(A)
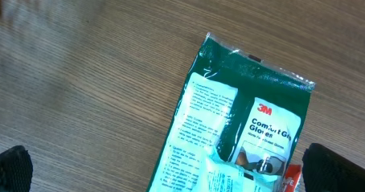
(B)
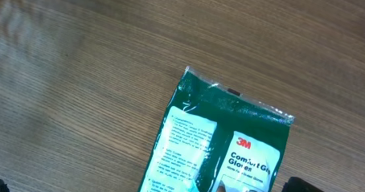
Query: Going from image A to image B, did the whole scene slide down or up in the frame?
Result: down
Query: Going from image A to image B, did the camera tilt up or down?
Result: up
